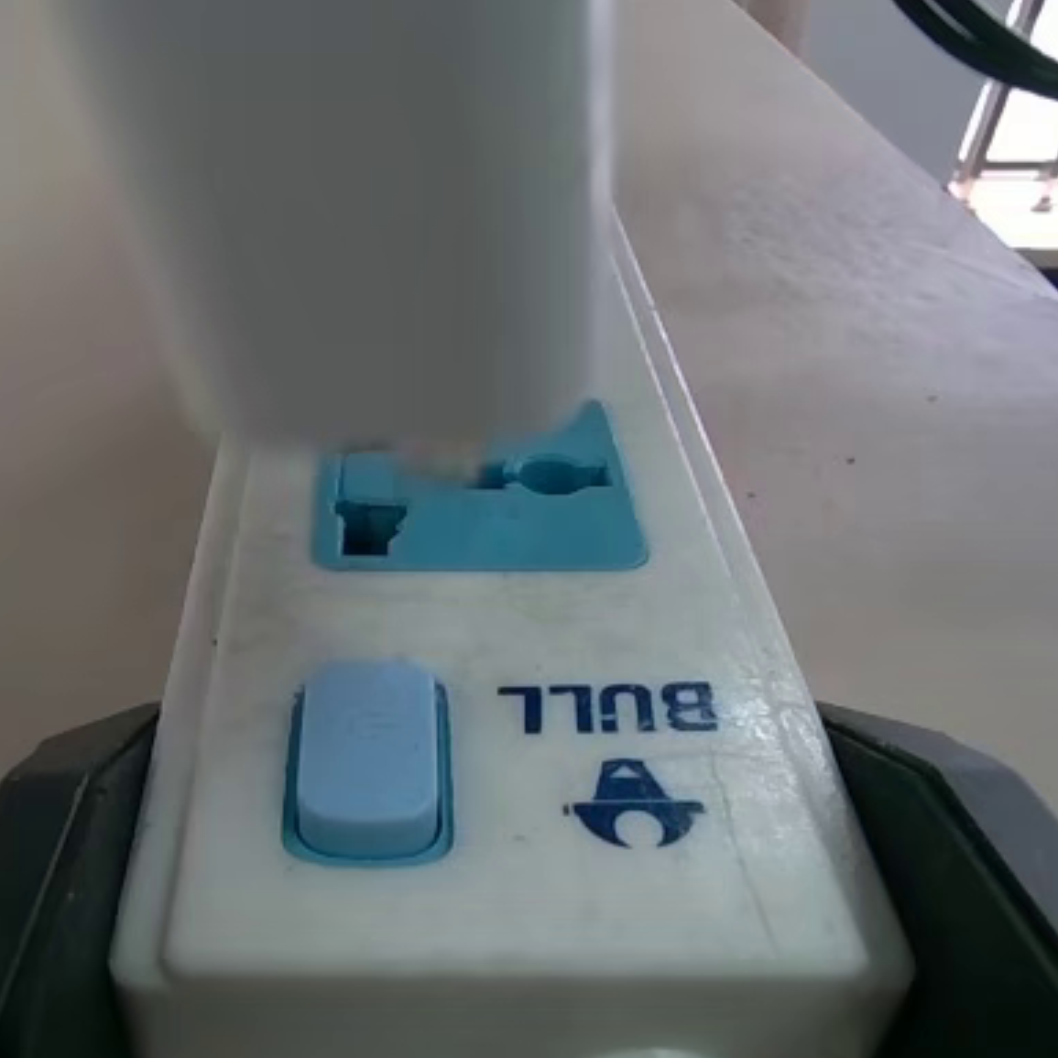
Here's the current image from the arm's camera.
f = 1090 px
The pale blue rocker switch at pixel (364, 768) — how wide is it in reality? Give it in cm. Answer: That'd be about 1.2 cm.
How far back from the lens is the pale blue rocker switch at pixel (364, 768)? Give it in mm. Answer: Around 81 mm.
